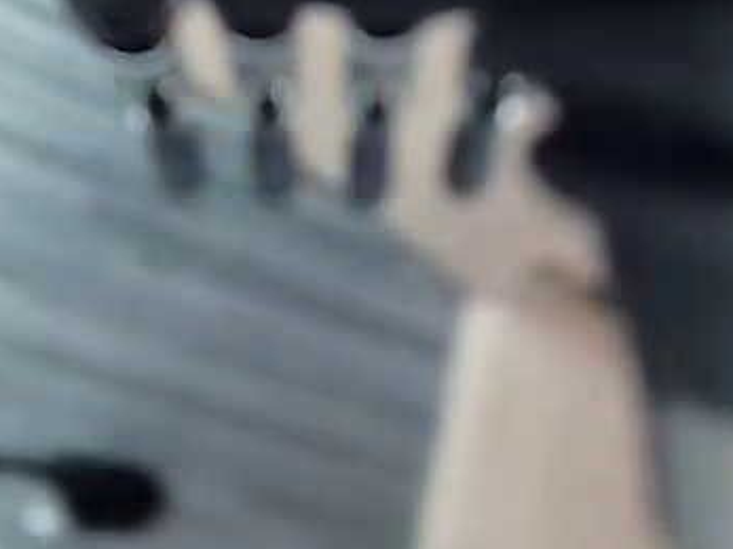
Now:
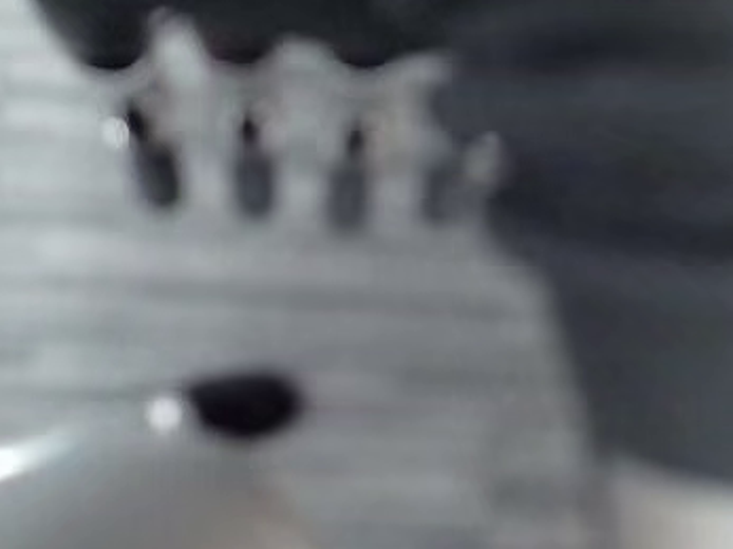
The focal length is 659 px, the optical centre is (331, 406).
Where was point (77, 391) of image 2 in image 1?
out of view
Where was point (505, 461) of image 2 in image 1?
out of view
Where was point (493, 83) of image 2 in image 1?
moved
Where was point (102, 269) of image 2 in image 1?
out of view
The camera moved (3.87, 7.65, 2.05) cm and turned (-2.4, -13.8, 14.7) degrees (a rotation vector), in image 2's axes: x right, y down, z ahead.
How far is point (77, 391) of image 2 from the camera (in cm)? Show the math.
In image 1: out of view, so can't triangulate
Estimated depth ~ 54.6 cm
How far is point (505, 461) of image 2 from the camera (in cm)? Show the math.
In image 1: out of view, so can't triangulate
Estimated depth ~ 58.5 cm
